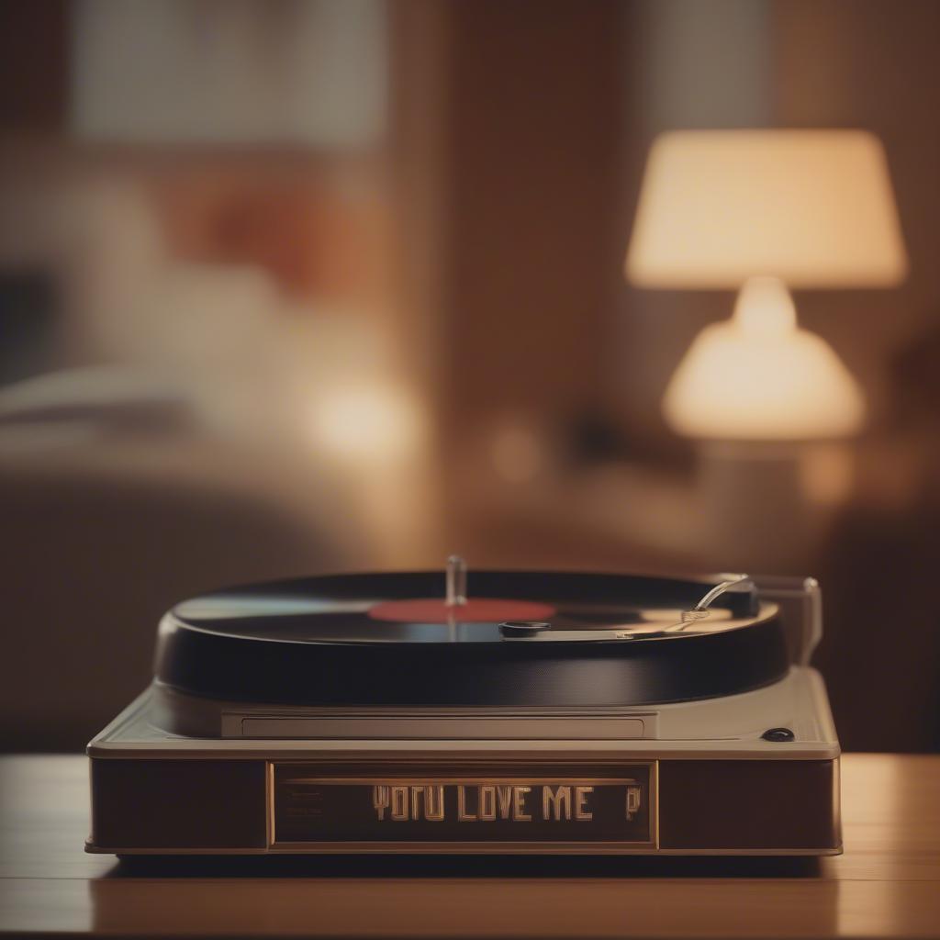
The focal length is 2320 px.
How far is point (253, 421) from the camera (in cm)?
162.2
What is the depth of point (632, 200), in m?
1.598
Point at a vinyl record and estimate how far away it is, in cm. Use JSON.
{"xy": [471, 641], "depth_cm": 111.8}
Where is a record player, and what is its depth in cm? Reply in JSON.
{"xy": [475, 721], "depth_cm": 111.2}
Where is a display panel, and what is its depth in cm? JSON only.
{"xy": [463, 809], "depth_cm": 110.9}
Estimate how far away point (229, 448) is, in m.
1.624
